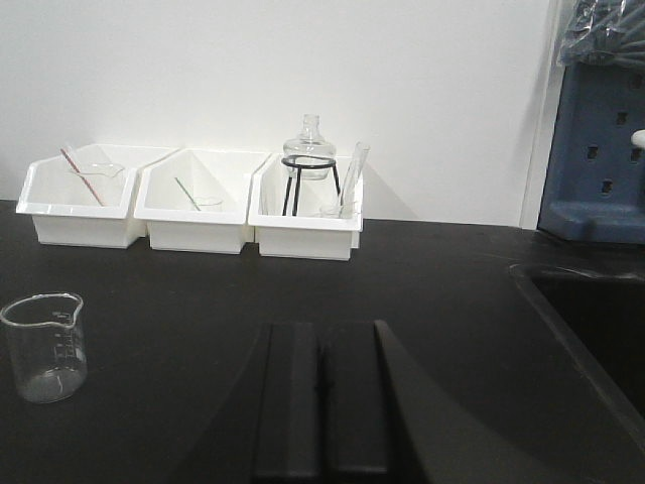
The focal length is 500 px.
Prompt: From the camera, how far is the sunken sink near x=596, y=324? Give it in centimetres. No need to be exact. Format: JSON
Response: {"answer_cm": 61}

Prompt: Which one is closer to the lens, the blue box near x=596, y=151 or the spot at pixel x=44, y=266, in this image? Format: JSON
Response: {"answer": "spot at pixel x=44, y=266"}

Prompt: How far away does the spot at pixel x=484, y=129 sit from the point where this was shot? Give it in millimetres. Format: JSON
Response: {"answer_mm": 924}

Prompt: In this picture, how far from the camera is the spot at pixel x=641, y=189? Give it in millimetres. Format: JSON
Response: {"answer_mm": 930}

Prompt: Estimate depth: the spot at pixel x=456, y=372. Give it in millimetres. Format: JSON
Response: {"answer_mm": 481}

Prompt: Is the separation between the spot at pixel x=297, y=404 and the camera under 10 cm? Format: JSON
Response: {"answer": true}

